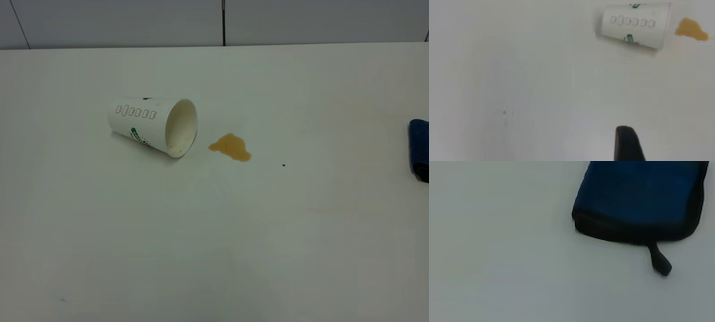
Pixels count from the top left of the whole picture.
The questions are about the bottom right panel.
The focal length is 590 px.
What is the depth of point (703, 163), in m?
0.589
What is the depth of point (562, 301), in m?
0.526
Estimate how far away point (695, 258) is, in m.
0.548
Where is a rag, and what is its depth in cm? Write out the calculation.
Position in the image: (642, 200)
Opposite edges: (583, 179), (699, 223)
Size in the image = √((699 - 583)² + (223 - 179)²) = 124 px
Physical size ≈ 11.7 cm
Depth = focal length × physical size / size in the image = 590 × 11.7 / 124 = 55.7 cm
